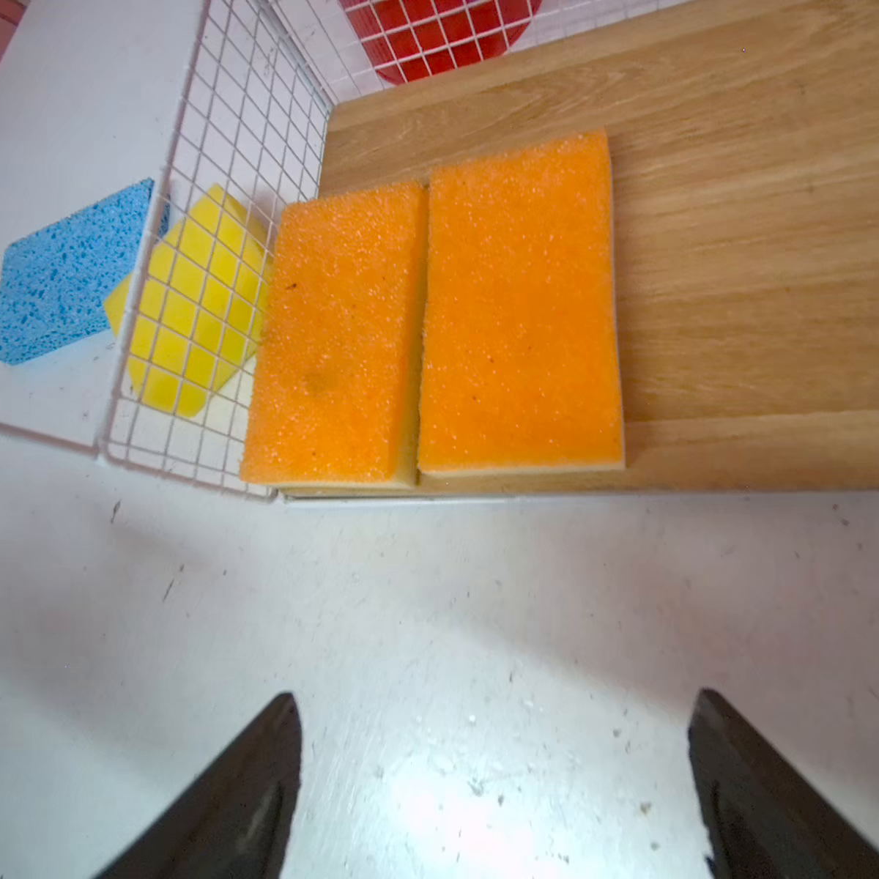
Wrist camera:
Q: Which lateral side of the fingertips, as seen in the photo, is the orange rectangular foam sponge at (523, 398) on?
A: right
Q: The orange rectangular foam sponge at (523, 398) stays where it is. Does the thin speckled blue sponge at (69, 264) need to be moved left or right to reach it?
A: right
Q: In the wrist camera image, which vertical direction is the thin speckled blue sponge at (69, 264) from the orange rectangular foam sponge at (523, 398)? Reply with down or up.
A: up
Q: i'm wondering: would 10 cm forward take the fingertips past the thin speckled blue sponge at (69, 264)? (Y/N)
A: N
